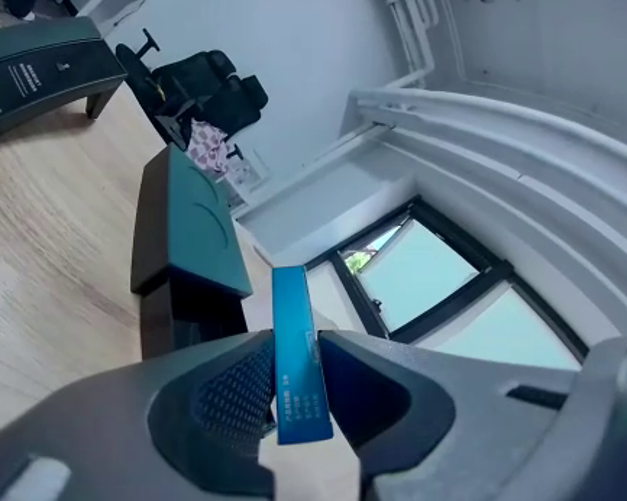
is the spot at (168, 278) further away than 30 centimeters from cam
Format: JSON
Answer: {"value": false}
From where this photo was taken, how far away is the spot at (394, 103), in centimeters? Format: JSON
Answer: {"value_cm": 164.3}
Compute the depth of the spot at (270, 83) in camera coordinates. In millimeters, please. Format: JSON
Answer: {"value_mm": 1797}
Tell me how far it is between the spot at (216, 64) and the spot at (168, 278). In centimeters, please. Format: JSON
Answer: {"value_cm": 212.7}
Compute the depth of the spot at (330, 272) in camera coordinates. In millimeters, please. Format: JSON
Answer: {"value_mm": 1839}
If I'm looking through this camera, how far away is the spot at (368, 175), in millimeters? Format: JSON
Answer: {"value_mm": 1885}
